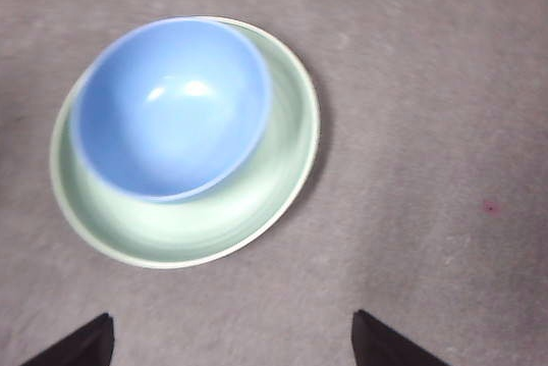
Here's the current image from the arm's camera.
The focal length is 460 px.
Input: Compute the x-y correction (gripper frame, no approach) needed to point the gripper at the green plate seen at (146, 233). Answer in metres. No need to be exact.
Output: 0.06 metres left; 0.06 metres down.
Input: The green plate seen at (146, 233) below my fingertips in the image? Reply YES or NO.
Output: NO.
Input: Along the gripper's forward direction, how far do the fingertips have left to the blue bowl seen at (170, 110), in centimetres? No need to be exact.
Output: ~27 centimetres.
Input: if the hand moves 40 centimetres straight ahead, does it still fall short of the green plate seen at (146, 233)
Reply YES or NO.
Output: NO.
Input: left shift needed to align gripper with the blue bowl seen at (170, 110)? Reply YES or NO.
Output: YES.
